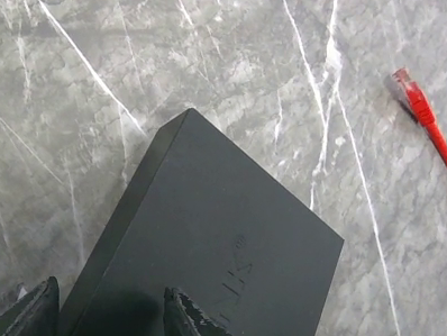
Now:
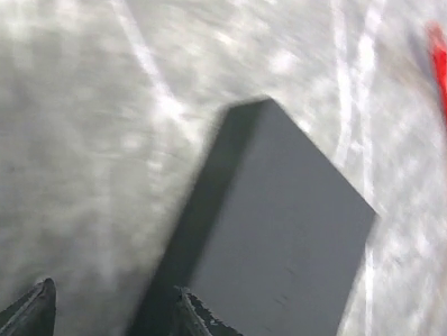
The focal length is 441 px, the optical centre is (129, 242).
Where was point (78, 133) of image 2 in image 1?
[44, 153]
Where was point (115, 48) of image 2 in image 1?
[71, 77]
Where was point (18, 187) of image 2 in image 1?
out of view
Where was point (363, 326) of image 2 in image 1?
[389, 323]
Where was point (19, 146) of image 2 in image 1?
out of view
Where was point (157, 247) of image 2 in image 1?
hidden
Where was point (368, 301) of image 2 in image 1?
[390, 296]
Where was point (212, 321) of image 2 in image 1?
on the gripper
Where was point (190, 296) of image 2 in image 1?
on the gripper
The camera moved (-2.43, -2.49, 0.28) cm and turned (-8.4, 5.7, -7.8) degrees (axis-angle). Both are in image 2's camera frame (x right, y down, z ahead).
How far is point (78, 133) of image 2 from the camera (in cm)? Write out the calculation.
In image 1: (44, 153)
Lens distortion: small
Corrected for the turn = (44, 153) rotated by (8.4, -5.7, 7.8) degrees = (11, 65)
Parallax in y = 65 - 133 = -68 px
Pixels from centre = 65 - 242 = -177 px
Depth = (focal length * move down - pixels from centre * move ahead) / parallax = (441 * (-2.49) - (-177) * 0.28) / (-68) = (-1098.09 - (-49.56)) / (-68) = -1048.53 / (-68) = 15.4 cm
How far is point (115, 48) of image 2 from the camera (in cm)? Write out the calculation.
In image 1: (71, 77)
Lens distortion: small
Corrected for the turn = (71, 77) rotated by (8.4, -5.7, 7.8) degrees = (50, -15)
Parallax in x = 50 - 115 = -65 px
Pixels from centre = 50 - 129 = -79 px
Depth = (focal length * move right - pixels from centre * move ahead) / parallax = (441 * (-2.43) - (-79) * 0.28) / (-65) = (-1071.63 - (-22.12)) / (-65) = -1049.51 / (-65) = 16.1 cm
